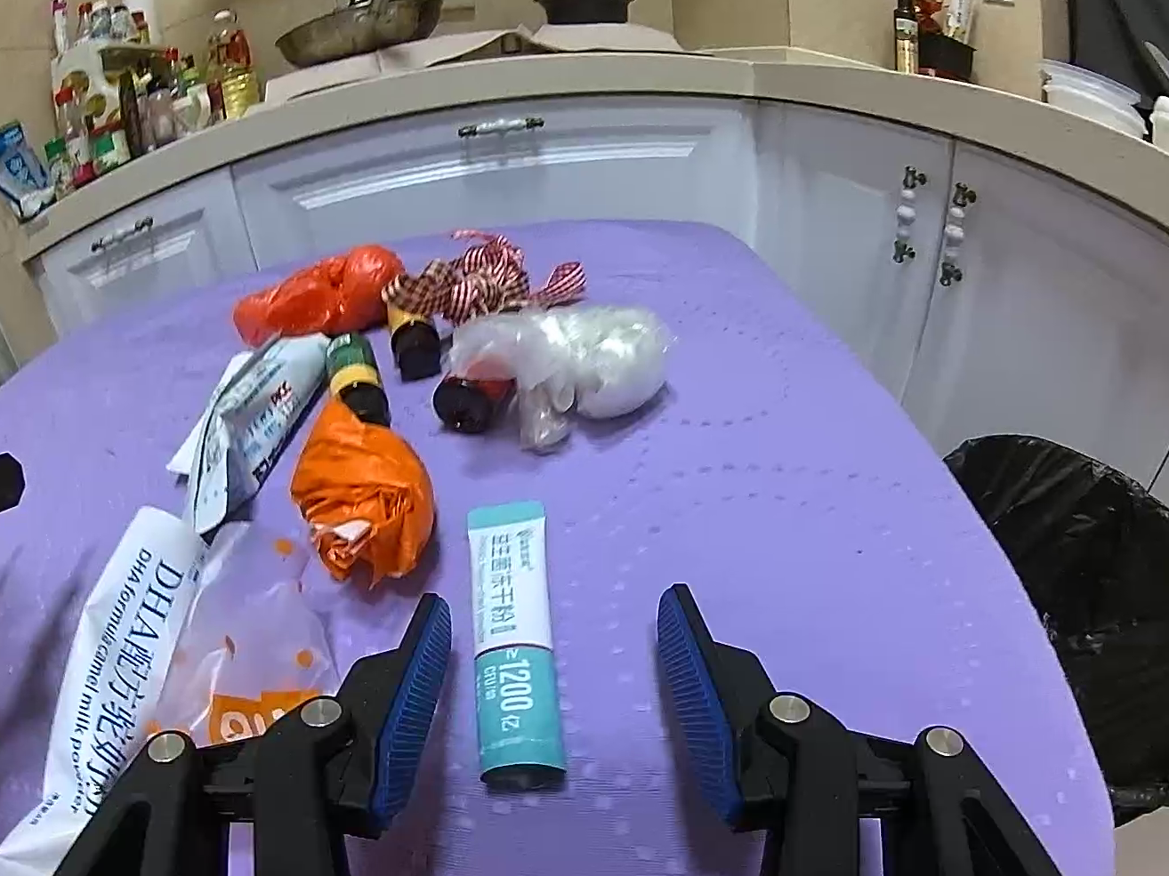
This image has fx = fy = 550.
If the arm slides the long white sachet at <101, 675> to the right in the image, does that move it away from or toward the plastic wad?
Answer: Toward
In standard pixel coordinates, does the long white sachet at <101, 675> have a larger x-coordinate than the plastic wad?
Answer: No
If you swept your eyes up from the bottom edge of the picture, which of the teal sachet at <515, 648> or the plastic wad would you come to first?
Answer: The teal sachet
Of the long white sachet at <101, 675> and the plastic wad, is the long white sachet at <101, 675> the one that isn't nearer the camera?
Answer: No
